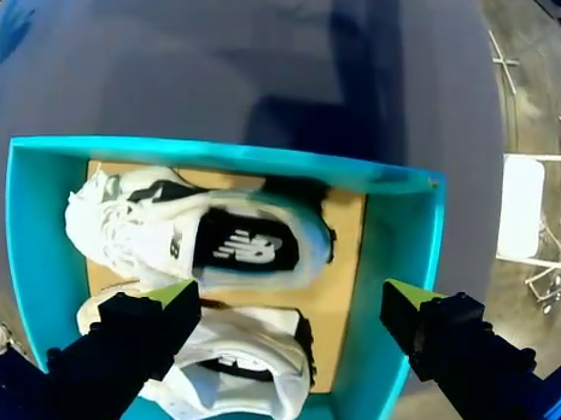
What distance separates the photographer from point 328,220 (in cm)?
27.3

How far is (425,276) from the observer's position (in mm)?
141

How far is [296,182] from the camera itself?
268 mm

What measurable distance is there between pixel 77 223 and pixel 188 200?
0.501ft

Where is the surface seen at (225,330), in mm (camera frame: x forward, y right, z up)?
(218, -53, -114)

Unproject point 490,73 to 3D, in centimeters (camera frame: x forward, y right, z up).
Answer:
(26.3, 34.2, 21.4)

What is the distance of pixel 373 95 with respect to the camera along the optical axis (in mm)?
268

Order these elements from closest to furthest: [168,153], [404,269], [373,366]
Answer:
[168,153] → [404,269] → [373,366]

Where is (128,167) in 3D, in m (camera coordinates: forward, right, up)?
(0.268, -0.186, 0.048)

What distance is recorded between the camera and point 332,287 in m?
0.279

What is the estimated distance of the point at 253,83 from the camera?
26.6 cm

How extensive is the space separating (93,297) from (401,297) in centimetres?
36.0

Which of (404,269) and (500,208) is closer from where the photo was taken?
(404,269)

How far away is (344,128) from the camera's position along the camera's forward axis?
0.889ft

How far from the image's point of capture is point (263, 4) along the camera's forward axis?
0.257 metres

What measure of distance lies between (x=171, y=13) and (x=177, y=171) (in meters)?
0.234

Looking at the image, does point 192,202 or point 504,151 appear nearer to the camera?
point 192,202

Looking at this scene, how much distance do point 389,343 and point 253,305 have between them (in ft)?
0.518

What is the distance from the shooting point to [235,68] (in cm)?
26.5

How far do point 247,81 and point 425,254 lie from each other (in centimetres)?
25.2

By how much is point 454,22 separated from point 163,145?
17.90 inches

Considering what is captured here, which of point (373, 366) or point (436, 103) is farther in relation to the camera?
point (436, 103)

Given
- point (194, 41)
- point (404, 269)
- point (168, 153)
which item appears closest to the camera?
point (168, 153)
